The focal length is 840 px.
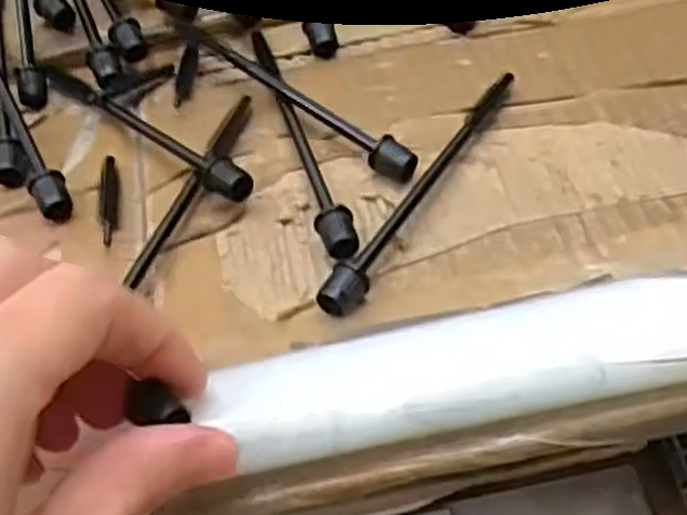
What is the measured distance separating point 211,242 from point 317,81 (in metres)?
0.07

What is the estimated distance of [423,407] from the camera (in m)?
0.19

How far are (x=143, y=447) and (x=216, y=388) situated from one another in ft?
0.09

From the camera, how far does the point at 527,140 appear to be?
25.1 centimetres

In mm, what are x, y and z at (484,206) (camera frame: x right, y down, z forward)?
(40, -14, 238)

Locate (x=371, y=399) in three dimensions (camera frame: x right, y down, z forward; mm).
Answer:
(6, 32, 188)

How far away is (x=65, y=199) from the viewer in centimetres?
24.3

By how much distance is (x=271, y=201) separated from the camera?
0.24m

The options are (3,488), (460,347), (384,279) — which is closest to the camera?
(3,488)

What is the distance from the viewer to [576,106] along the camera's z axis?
25.7 cm

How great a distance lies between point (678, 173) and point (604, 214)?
0.03 metres

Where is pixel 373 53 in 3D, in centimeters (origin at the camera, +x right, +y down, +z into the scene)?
(1.0, -6.8, 28.1)

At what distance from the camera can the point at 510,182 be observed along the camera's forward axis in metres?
0.24

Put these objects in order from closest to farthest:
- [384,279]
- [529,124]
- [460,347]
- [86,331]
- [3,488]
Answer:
[3,488], [86,331], [460,347], [384,279], [529,124]

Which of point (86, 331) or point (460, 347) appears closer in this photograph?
point (86, 331)

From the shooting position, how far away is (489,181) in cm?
24.3

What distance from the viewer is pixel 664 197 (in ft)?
0.77

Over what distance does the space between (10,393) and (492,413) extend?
105 millimetres

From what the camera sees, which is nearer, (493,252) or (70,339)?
(70,339)

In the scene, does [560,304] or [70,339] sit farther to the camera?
[560,304]

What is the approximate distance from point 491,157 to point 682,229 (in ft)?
0.18

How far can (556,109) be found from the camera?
257 millimetres

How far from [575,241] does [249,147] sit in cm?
10.0
